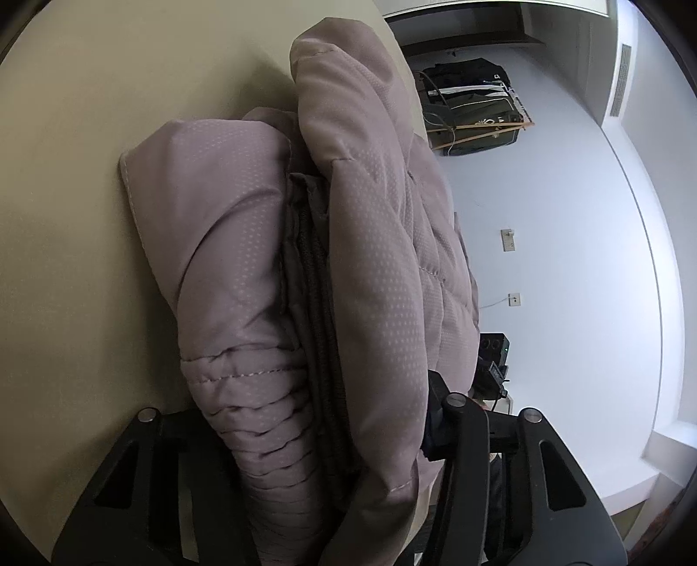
In camera coordinates, point (499, 104) has a depth of 1.484 meters.
The distance from the camera to point (265, 451) is 0.062 meters.
From the camera's viewpoint, the farther of point (458, 201) and point (153, 434) is point (458, 201).
